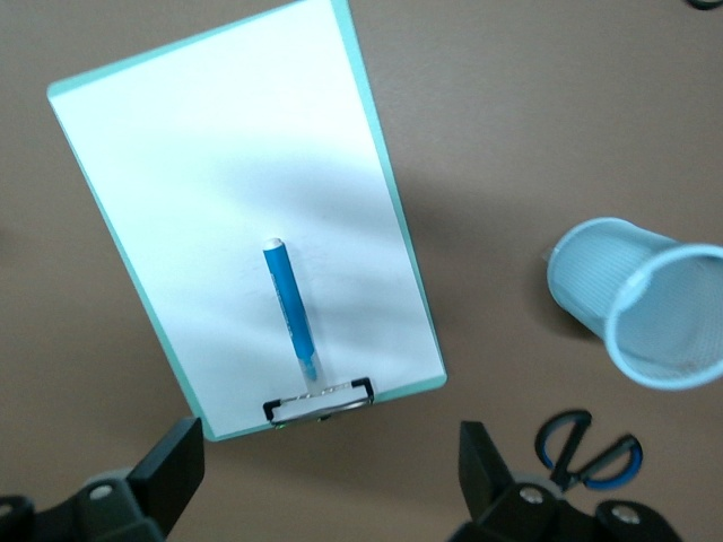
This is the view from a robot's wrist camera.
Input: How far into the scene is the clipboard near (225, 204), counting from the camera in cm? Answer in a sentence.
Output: I'd say 33.1cm.
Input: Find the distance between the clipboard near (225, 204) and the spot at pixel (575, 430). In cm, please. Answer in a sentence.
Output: That's roughly 35.1cm.
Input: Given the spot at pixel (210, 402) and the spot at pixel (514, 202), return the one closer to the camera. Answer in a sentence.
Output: It looks like the spot at pixel (514, 202) is nearer.
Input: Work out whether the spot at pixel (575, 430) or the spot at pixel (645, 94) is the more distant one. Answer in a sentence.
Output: The spot at pixel (575, 430) is the more distant one.
